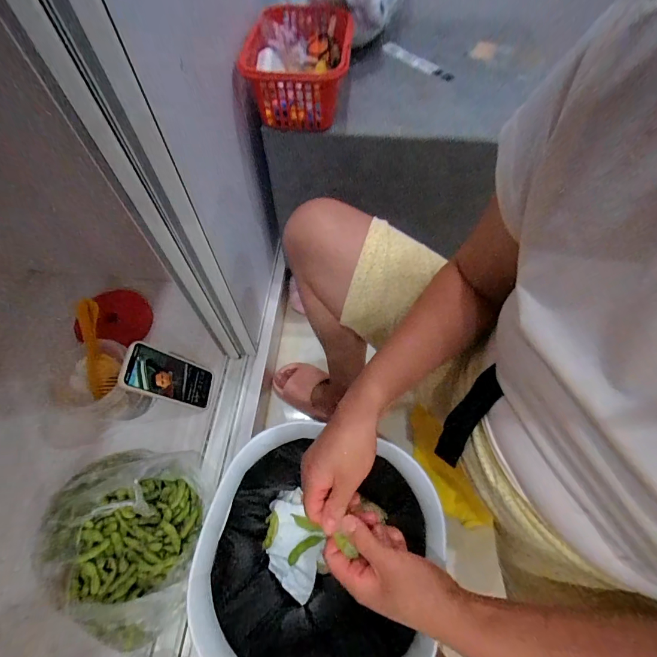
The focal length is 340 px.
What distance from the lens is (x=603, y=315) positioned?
0.701 feet

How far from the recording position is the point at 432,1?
66.1cm

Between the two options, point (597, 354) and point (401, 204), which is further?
point (401, 204)

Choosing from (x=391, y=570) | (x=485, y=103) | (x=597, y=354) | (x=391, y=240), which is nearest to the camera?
(x=597, y=354)

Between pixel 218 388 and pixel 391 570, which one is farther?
pixel 218 388

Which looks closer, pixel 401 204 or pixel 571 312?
pixel 571 312

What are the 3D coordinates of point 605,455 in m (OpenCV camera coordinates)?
(0.198, 0.090, 0.242)

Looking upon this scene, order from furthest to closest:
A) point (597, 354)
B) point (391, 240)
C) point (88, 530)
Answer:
point (88, 530)
point (391, 240)
point (597, 354)

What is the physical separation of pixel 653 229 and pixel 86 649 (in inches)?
31.24

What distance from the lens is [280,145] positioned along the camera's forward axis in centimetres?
54.4

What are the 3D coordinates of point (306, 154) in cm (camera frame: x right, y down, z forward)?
(-3.6, -27.7, 54.0)

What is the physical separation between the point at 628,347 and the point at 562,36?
66.2cm

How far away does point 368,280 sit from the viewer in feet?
1.404

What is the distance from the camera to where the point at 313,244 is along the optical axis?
1.418ft

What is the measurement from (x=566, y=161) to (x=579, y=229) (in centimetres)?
4.2

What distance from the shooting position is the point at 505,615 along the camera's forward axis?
0.919 ft

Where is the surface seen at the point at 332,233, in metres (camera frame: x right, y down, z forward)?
(0.006, -0.119, 0.422)

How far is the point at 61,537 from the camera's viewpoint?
0.485 meters

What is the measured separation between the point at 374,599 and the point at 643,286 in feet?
1.016

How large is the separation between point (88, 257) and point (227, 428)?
453 millimetres

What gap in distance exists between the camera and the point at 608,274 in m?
0.208

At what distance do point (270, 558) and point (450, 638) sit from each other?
0.320m

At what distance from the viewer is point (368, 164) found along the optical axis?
0.530m
